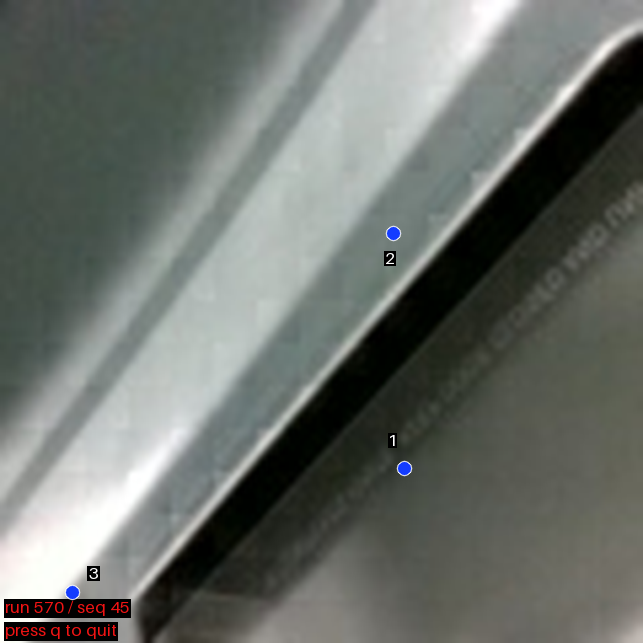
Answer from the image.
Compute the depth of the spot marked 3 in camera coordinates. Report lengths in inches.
5.0
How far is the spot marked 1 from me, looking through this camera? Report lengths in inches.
7.4
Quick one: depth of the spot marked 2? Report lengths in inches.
3.6
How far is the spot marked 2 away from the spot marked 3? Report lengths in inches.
3.1
